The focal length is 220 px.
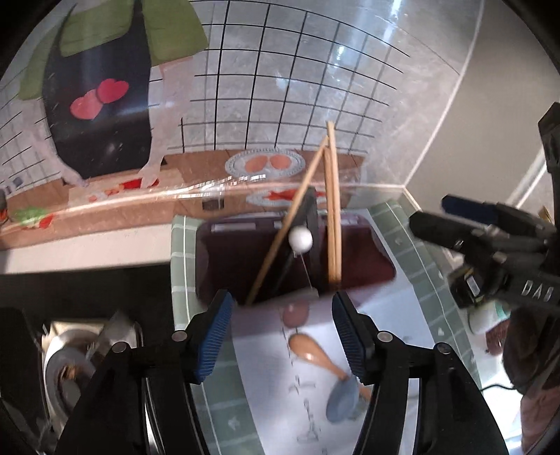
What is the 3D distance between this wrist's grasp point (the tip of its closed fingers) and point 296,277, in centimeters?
7.6

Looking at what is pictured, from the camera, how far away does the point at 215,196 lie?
30.0 cm

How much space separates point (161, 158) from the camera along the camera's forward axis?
234 mm

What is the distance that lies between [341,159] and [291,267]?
0.682 ft

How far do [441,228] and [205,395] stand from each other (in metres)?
0.25

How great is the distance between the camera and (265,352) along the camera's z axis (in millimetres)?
226

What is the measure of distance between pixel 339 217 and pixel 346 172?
0.16 metres

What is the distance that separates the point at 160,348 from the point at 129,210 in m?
0.28

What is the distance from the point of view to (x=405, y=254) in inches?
13.85

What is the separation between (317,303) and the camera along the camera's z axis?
17.7 cm

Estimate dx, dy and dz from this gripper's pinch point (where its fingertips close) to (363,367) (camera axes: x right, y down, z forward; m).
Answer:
(0.030, 0.012, -0.068)

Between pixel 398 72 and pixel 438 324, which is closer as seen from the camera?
pixel 398 72

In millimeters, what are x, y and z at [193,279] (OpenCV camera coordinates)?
(-112, 54, 255)

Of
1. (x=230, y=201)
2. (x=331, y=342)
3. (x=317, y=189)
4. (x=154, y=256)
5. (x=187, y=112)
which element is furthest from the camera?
(x=317, y=189)

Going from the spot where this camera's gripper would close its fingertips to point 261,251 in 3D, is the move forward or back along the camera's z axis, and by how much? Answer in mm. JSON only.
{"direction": "forward", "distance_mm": 79}

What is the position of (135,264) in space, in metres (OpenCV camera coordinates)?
(-0.206, 0.040, 0.254)

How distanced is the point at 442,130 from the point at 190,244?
482 millimetres

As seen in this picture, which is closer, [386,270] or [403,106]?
[386,270]

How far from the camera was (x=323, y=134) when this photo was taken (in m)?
0.28

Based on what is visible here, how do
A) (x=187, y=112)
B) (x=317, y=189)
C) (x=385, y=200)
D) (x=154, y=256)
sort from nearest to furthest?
(x=187, y=112) → (x=154, y=256) → (x=317, y=189) → (x=385, y=200)

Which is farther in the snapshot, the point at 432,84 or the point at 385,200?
the point at 385,200

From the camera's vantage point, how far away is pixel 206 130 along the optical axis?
0.23 metres

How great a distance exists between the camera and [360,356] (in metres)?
0.07

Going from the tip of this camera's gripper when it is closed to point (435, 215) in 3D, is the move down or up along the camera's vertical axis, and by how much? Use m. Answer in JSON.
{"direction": "up", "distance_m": 0.047}

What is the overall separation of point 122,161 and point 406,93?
0.42 meters

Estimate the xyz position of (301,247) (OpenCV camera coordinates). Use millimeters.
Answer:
(19, 11, 197)

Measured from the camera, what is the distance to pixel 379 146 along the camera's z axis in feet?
1.02
